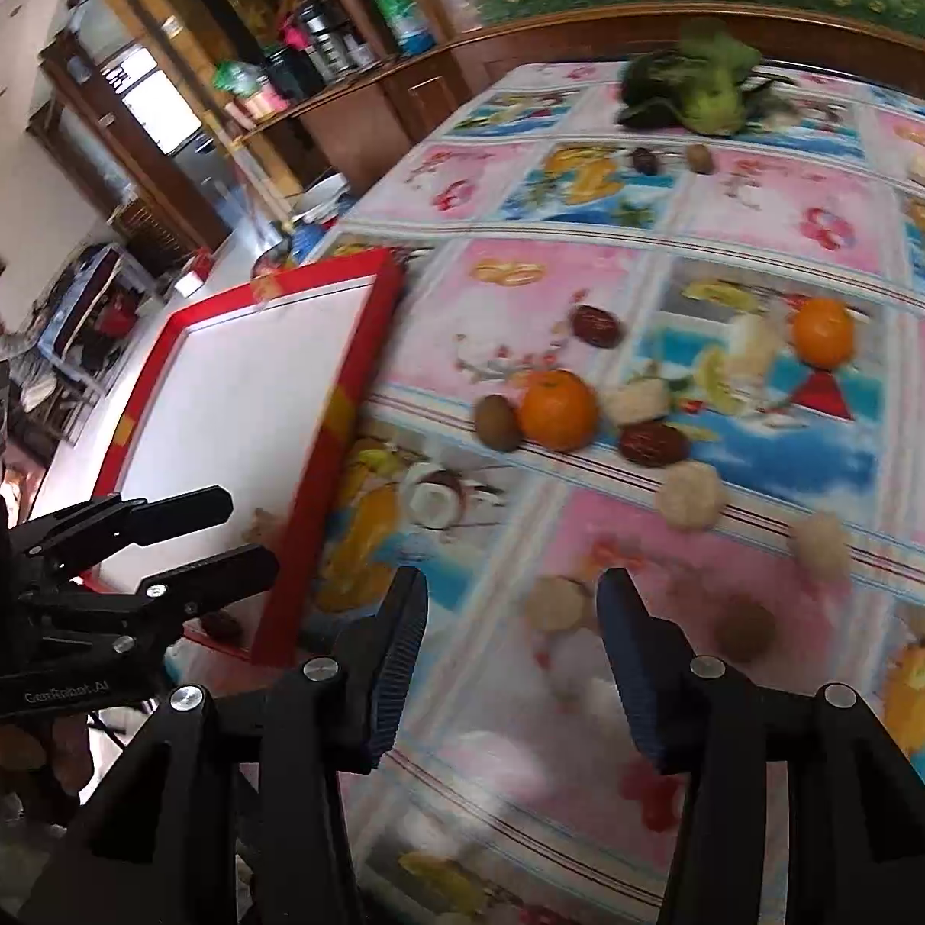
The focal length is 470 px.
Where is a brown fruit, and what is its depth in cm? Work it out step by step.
Location: (649, 444)
Endpoints: (617, 444), (690, 444)
Apparent size = 690 - 617 = 73 px
Physical size ≈ 3.0 cm
Depth = focal length × physical size / apparent size = 470 × 3.0 / 73 = 19.3 cm
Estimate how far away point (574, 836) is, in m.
0.13
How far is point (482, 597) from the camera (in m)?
0.19
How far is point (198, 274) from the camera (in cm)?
259.8
